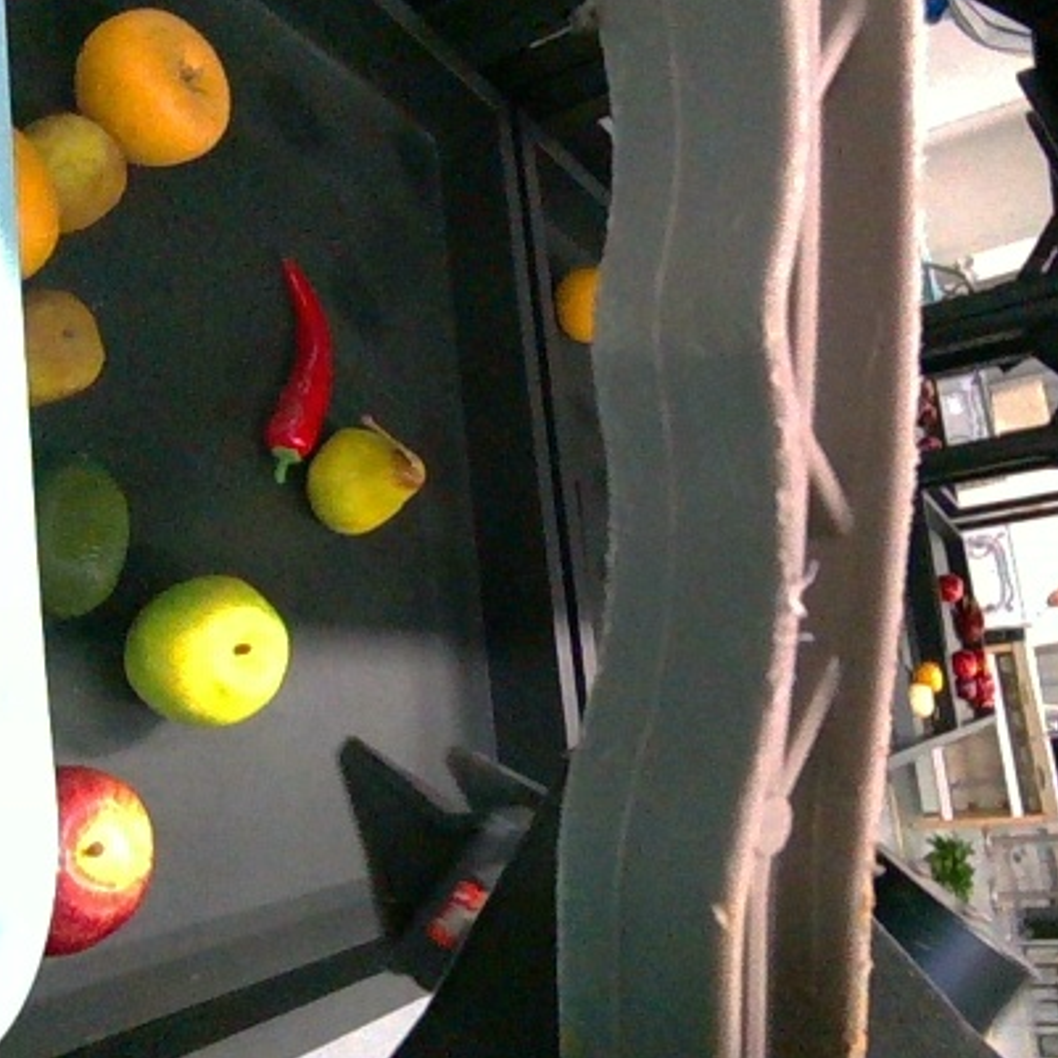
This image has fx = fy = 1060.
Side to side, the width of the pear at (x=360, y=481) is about 6.7 centimeters.
